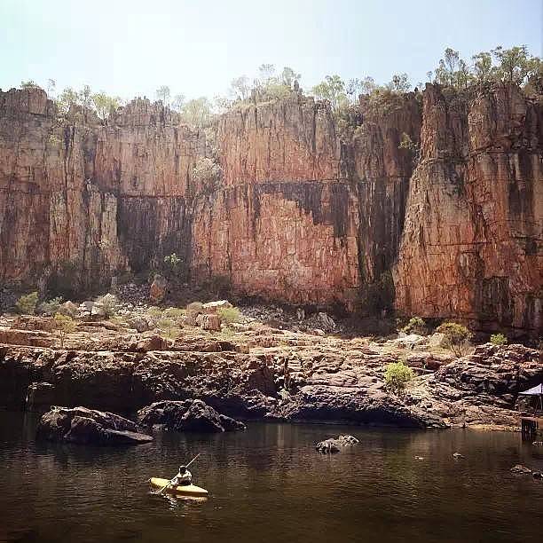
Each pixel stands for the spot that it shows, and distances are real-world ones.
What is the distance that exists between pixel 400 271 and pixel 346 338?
8945 millimetres

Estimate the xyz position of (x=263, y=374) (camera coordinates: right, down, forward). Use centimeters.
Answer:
(-50, 683, 4119)

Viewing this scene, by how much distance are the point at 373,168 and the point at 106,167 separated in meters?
32.4

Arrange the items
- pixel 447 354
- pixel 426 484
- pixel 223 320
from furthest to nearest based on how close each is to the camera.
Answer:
pixel 223 320, pixel 447 354, pixel 426 484

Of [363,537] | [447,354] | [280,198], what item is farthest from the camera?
[280,198]

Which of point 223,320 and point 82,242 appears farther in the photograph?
point 82,242

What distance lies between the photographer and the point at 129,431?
3108 cm

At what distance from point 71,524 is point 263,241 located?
5392 centimetres

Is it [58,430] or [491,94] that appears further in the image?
[491,94]

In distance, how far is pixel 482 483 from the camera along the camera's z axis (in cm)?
2297

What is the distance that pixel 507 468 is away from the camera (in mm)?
25641

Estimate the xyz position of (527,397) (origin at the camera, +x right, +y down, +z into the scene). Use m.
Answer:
(16.27, 7.98, 39.62)

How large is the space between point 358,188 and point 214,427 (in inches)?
1611

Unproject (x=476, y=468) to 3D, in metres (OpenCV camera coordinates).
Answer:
(8.38, 8.05, 25.44)

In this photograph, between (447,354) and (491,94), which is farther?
(491,94)

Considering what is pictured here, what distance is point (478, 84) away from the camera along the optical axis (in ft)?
205

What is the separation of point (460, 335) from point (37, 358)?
3336cm

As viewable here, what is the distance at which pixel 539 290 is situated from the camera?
179 feet

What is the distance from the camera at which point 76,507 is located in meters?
18.7

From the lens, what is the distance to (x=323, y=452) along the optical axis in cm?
2864

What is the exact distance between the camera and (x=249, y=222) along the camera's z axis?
70.6 metres

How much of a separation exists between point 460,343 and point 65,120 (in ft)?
174

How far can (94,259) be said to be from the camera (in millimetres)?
72000
